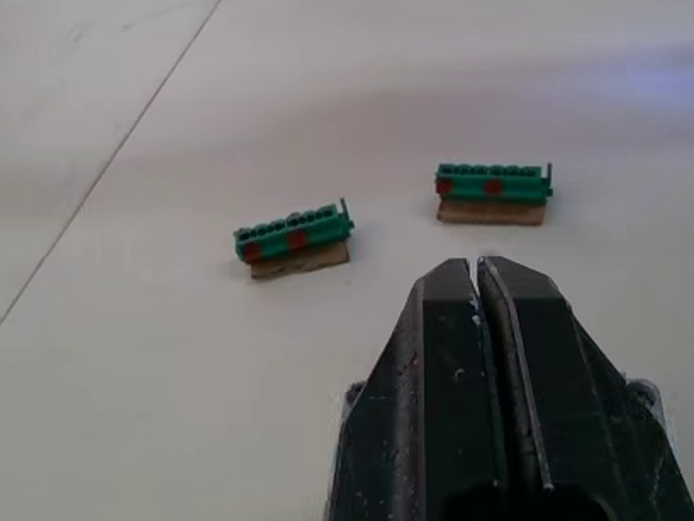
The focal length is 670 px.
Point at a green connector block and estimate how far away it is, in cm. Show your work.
Position in the image: (304, 229)
Endpoints: (237, 249), (349, 217)
Size in pixels = √((349 − 237)² + (249 − 217)²) = 116 px
Real size ≈ 4.6 cm
Depth = focal length × real size ÷ size in pixels = 670 × 4.6 ÷ 116 = 26.6 cm
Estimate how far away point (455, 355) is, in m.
0.068
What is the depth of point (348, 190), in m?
0.310
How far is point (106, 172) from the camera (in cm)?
34.9
